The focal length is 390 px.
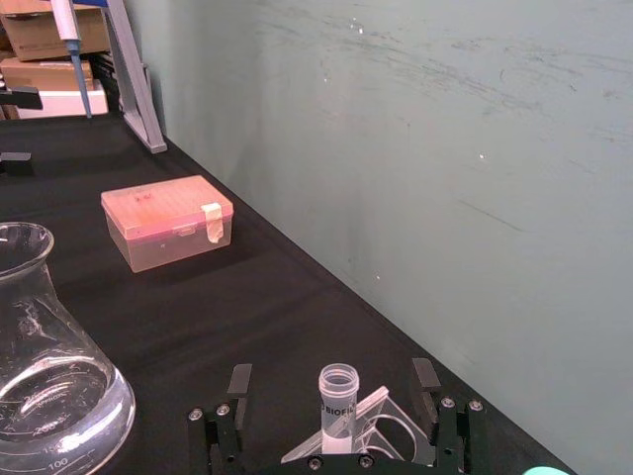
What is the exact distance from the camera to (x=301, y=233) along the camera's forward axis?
1.07 m

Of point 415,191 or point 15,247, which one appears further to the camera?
point 415,191

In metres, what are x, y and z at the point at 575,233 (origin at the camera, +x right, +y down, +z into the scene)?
(0.368, -0.008, 0.547)

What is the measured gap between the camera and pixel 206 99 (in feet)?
4.09

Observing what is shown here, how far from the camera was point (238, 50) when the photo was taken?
1.03m

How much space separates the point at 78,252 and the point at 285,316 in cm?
23.3

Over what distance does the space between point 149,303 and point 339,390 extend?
0.25m

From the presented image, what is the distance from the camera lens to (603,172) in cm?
50.2

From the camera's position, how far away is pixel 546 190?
1.840 ft

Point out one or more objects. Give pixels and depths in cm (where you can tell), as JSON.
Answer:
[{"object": "test tube", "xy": [338, 397], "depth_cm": 17.2}, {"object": "pink tip box", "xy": [169, 223], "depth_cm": 38.4}, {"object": "beaker", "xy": [49, 376]}]

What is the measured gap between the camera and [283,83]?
936mm

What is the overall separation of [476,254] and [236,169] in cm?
80.8

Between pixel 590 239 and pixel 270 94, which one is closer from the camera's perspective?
pixel 590 239

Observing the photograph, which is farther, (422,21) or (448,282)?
(448,282)

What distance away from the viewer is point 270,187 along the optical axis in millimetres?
1117

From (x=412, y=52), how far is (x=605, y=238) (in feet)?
1.36

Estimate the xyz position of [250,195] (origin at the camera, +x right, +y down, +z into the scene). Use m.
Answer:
(-0.202, -0.134, 1.217)

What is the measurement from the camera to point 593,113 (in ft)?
1.61
